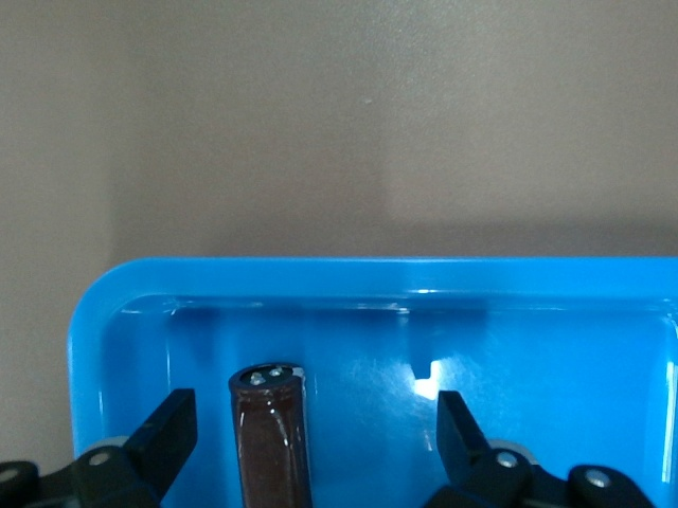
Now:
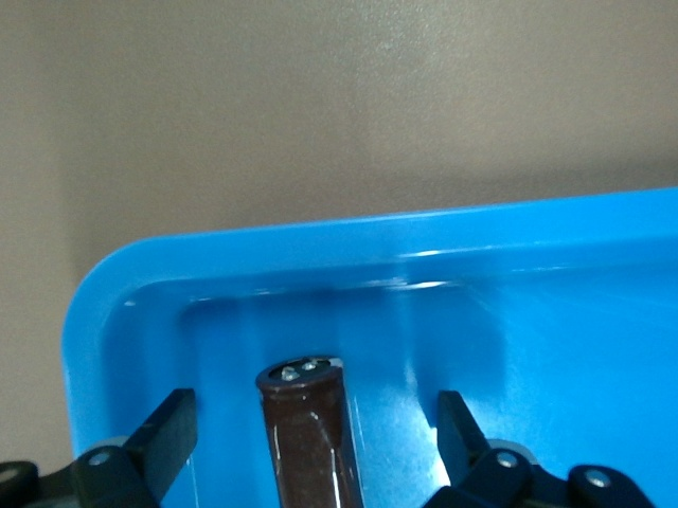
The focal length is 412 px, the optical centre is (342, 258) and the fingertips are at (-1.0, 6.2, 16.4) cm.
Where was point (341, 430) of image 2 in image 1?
[296, 430]
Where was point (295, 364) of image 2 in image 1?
[263, 369]
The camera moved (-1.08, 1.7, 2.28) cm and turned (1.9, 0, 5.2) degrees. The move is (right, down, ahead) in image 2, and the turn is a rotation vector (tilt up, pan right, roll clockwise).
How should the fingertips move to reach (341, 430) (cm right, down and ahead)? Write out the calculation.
In image 1: (296, 430)
Lens distortion: small
Without the rotation = (296, 430) rotated by (-1.9, 0, -5.2) degrees = (312, 450)
Shift in x = 312 − 341 = -29 px
Pixels from centre = 312 − 342 = -30 px
Depth = (focal length × move right − pixels from centre × move ahead) ÷ shift = (412 × (-1.08) − (-30) × 2.28) ÷ (-29) = (-444.96 − (-68.4)) ÷ (-29) = -376.56 ÷ (-29) = 13.0 cm
Right of the camera = (x − centre x) × depth ÷ focal length = (341 − 342) × 13.0 ÷ 412 = 0.0 cm
Down from the camera = (y − centre y) × depth ÷ focal length = (430 − 258) × 13.0 ÷ 412 = 5.4 cm
Offset = (right, down, depth) − fingertips = (0.0, 5.4, 13.0) − (-1.0, 6.2, 16.4) = (1.0, -0.8, -3.4) cm
Would closing now pinch that exact spot? maybe
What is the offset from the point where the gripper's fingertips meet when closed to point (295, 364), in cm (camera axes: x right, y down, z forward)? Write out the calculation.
In image 1: (263, 369)
Lens distortion: small
Without the rotation = (263, 369) rotated by (-1.9, 0, -5.2) degrees = (273, 391)
Shift in y = 391 − 364 = 27 px
Pixels from centre = 391 − 258 = 133 px
Depth = (focal length × move down − pixels from centre × move ahead) ÷ shift = (412 × 1.7 − 133 × 2.28) ÷ 27 = (700.4 − 303.24) ÷ 27 = 397.16 ÷ 27 = 14.7 cm
Right of the camera = (x − centre x) × depth ÷ focal length = (295 − 342) × 14.7 ÷ 412 = -1.7 cm
Down from the camera = (y − centre y) × depth ÷ focal length = (364 − 258) × 14.7 ÷ 412 = 3.8 cm
Offset = (right, down, depth) − fingertips = (-1.7, 3.8, 14.7) − (-1.0, 6.2, 16.4) = (-0.7, -2.4, -1.7) cm
Would closing now pinch that exact spot? no
